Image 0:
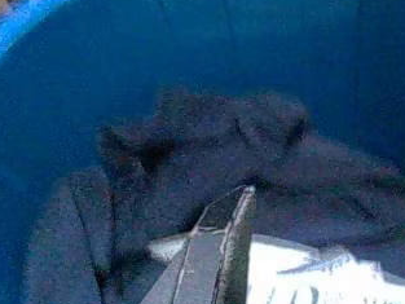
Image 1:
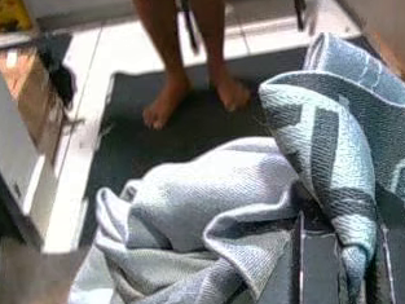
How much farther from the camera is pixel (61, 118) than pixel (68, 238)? 0.344m
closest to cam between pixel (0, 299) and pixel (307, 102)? pixel (307, 102)
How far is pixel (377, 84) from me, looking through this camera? 0.136m
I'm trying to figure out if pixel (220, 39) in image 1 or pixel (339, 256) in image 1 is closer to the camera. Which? pixel (339, 256) in image 1
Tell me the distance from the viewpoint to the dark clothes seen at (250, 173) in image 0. 0.359m
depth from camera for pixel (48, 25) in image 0 0.289m
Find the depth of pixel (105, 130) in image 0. 0.344m
